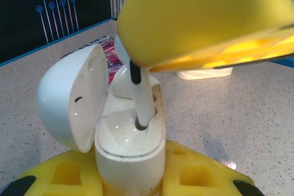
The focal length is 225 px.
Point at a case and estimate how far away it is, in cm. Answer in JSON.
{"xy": [129, 150], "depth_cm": 5.7}
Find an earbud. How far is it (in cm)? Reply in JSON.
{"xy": [142, 100], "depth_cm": 6.4}
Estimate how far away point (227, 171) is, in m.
0.063
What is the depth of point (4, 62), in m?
0.535
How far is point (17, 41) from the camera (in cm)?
55.2
